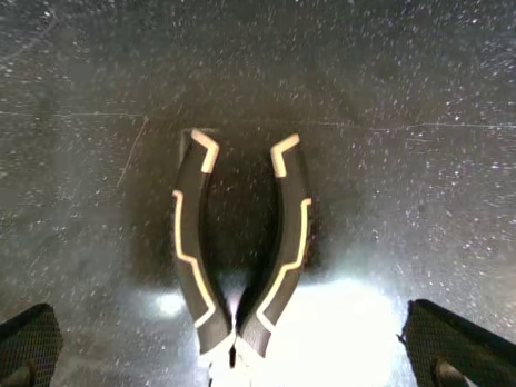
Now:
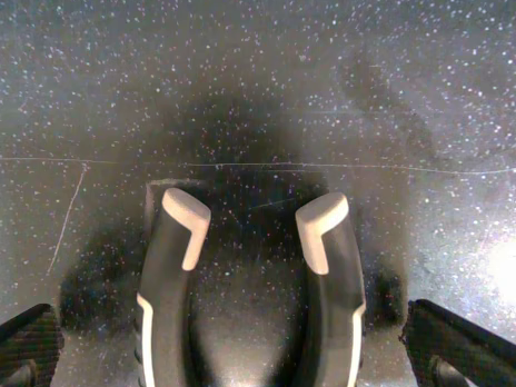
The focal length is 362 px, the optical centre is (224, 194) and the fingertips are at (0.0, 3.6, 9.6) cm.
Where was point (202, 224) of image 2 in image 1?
[215, 145]
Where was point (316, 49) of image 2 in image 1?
[284, 54]
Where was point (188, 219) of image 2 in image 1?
[206, 142]
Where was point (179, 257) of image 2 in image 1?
[200, 165]
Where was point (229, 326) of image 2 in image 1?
[229, 224]
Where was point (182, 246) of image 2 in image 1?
[202, 157]
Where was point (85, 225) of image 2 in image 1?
[142, 155]
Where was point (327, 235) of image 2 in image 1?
[285, 152]
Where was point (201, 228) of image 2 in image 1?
[214, 148]
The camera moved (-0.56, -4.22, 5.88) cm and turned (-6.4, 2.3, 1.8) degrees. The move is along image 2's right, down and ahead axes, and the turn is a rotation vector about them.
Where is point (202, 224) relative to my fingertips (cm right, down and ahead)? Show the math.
Same point in image 1: (215, 145)
Lens distortion: small
Without the rotation = (215, 145) rotated by (6.4, -2.3, -1.8) degrees = (198, 103)
Shift in y = 103 − 224 = -121 px
Pixels from centre = 103 − 194 = -91 px
Depth = (focal length × move down − pixels from centre × move ahead) / shift = (362 × (-4.22) − (-91) × 5.88) / (-121) = (-1527.64 − (-535.08)) / (-121) = -992.56 / (-121) = 8.2 cm
Right of the camera = (x − centre x) × depth / focal length = (202 − 224) × 8.2 / 362 = -0.5 cm
Down from the camera = (y − centre y) × depth / focal length = (224 − 194) × 8.2 / 362 = 0.7 cm
Offset = (right, down, depth) − fingertips = (-0.5, 0.7, 8.2) − (0.0, 3.6, 9.6) = (-0.5, -2.9, -1.4) cm
Between the fingers? no
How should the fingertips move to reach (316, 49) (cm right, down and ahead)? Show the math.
Same point in image 1: (284, 54)
Lens distortion: small
Without the rotation = (284, 54) rotated by (6.4, -2.3, -1.8) degrees = (267, 4)
Shift in x = 267 − 316 = -49 px
Pixels from centre = 267 − 224 = 43 px
Depth = (focal length × move right − pixels from centre × move ahead) / shift = (362 × (-0.56) − 43 × 5.88) / (-49) = (-202.72 − 252.84) / (-49) = -455.56 / (-49) = 9.3 cm
Right of the camera = (x − centre x) × depth / focal length = (316 − 224) × 9.3 / 362 = 2.4 cm
Down from the camera = (y − centre y) × depth / focal length = (49 − 194) × 9.3 / 362 = -3.7 cm
Offset = (right, down, depth) − fingertips = (2.4, -3.7, 9.3) − (0.0, 3.6, 9.6) = (2.4, -7.3, -0.3) cm
Between the fingers? no
